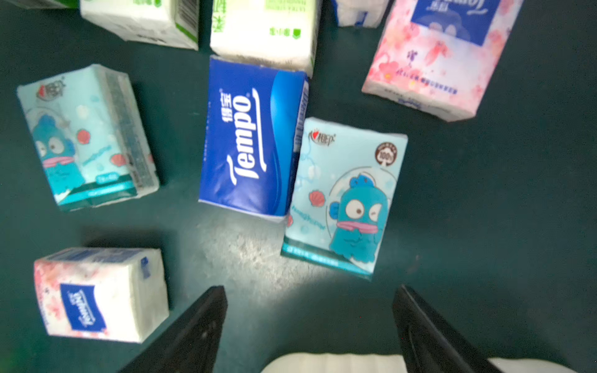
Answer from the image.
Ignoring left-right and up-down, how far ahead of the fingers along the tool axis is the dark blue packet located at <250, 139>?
Still 1.8 inches.
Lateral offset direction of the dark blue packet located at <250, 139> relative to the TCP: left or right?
Pretty sure it's left.
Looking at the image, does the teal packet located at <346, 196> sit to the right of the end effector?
yes
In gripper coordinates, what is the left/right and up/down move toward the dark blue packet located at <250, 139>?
Move the gripper 1.2 inches to the left and 2.3 inches up.
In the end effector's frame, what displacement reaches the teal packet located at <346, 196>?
Using the gripper's own axes, the move from the fingertips to the teal packet located at <346, 196> is 0.7 inches to the right, 1.4 inches up and 1.2 inches forward.
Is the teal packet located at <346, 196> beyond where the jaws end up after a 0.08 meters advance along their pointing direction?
no
